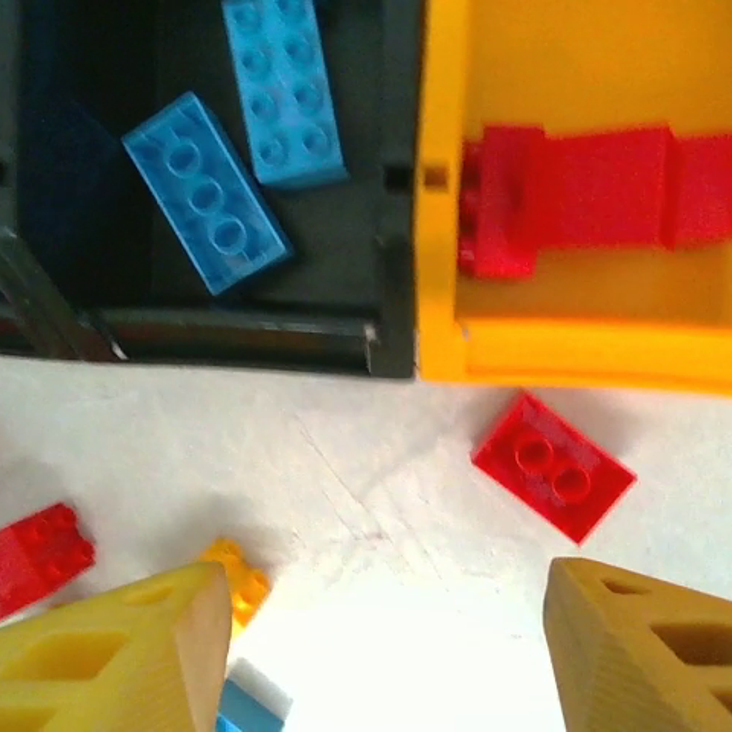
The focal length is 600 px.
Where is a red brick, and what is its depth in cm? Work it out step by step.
Position in the image: (554, 465)
Edge pixels: (495, 424), (607, 511)
Size in the image = √((607 - 495)² + (511 - 424)²) = 142 px
True size ≈ 4.9 cm
Distance = focal length × true size / size in the image = 600 × 4.9 / 142 = 20.7 cm
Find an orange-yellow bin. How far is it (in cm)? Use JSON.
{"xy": [581, 348], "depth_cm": 18.5}
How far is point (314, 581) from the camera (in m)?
0.24
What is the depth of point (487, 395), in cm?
23.0
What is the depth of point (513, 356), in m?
0.19
